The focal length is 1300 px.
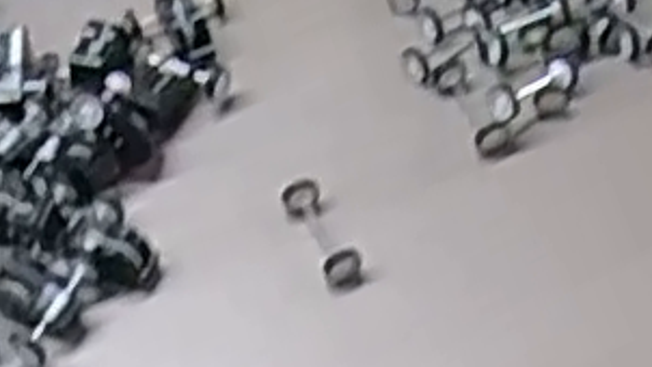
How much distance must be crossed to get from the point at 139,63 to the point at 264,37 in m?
0.041

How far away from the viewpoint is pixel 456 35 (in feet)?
1.304

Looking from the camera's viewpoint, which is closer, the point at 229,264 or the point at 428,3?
the point at 229,264

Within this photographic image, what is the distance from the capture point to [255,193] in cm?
37.0

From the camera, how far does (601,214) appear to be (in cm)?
36.0

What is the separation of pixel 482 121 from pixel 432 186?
0.085 ft

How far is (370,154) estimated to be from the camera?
1.231ft

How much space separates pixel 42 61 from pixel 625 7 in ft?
0.582

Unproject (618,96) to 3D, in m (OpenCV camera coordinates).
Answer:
(0.087, -0.026, 0.388)

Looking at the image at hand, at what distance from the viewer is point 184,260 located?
1.170ft

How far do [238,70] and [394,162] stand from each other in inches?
2.38

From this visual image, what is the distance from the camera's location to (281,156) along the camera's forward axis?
0.377m

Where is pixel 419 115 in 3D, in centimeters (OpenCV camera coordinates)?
(2.8, -2.0, 38.2)

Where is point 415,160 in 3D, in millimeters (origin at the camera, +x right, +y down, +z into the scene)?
(26, -6, 373)

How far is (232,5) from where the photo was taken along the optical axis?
1.364 feet

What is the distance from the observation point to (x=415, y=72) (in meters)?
0.390

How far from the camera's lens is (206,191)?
37.1 cm

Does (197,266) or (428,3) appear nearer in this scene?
(197,266)

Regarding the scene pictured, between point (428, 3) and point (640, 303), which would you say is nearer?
point (640, 303)

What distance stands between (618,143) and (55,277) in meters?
0.165

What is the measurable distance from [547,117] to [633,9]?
4.7 cm
